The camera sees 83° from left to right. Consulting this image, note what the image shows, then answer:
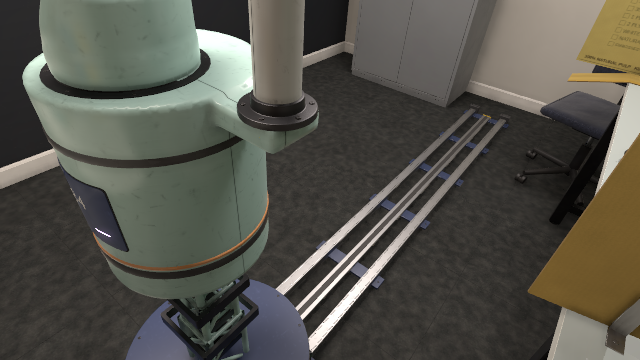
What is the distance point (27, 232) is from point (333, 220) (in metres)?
1.374

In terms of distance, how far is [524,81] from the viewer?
2.795 metres

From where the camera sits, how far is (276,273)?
1515mm

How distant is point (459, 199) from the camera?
1.966 m

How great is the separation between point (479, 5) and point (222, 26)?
5.632ft

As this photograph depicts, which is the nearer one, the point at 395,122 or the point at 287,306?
the point at 287,306

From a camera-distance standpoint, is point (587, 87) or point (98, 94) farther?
point (587, 87)

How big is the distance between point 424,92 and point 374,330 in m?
2.071

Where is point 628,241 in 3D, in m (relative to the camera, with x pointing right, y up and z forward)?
(0.418, -0.083, 0.491)

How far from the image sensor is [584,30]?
7.968ft

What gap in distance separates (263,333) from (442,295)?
0.799 m

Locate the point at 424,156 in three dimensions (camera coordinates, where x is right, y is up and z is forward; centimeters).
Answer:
(63.5, 14.3, 220.0)

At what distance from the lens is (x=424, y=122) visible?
8.593ft

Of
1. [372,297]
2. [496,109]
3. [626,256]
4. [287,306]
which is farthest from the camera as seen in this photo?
[496,109]

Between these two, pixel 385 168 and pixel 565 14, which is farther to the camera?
pixel 565 14

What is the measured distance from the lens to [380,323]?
4.489ft

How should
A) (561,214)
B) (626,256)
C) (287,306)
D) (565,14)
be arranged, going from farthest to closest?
(565,14) → (561,214) → (287,306) → (626,256)

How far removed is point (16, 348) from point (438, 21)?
283.9cm

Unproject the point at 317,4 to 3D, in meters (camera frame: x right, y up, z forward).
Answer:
(-0.021, 1.495, 3.084)

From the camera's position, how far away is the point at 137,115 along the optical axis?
0.379m

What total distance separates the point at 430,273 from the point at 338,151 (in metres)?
0.974

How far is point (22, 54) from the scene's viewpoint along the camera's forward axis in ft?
5.436

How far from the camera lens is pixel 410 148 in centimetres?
233.5
